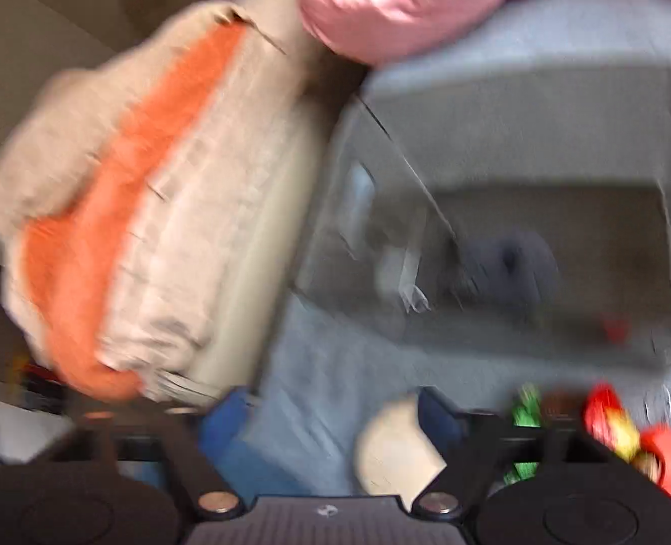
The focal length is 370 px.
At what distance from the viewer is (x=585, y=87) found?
0.331m

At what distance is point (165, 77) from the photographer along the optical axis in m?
0.656

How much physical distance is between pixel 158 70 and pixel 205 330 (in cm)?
59.0

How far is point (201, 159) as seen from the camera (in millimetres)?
698

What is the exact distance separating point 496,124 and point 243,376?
72.8cm

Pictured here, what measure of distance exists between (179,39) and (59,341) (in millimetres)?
696

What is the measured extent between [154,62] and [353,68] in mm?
637

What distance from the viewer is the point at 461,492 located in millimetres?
57

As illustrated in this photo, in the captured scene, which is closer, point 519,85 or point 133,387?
point 519,85

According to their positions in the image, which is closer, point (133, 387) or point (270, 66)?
point (133, 387)

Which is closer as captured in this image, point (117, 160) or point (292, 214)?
point (117, 160)

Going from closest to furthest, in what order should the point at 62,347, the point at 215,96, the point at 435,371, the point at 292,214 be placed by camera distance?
the point at 435,371, the point at 62,347, the point at 215,96, the point at 292,214

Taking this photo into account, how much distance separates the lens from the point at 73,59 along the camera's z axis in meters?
2.233

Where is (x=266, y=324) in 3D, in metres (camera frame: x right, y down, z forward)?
(-0.164, 0.122, 0.874)

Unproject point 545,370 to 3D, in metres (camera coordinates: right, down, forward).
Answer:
(0.190, 0.084, 0.289)

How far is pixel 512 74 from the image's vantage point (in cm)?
39.2

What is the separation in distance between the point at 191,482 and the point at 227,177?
2.495 feet

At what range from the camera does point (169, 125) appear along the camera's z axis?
0.643 m

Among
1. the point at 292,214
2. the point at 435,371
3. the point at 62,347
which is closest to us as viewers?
the point at 435,371

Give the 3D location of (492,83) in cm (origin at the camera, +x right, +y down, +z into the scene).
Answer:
(20.1, -24.9, 40.8)

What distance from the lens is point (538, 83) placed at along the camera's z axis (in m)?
0.369

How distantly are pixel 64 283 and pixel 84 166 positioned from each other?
0.971 ft

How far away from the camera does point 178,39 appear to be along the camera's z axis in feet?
2.257
